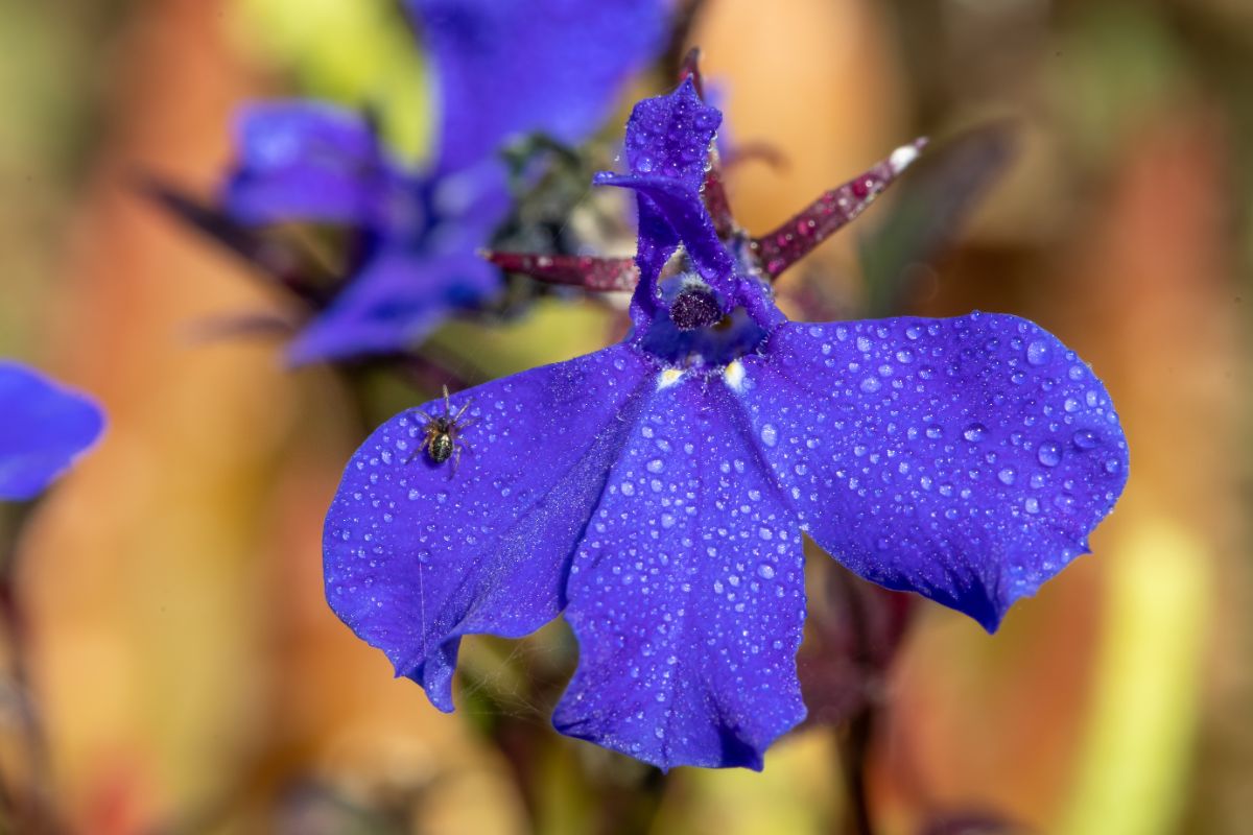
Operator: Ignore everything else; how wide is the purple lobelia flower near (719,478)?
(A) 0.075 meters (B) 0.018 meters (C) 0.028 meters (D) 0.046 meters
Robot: (B) 0.018 meters
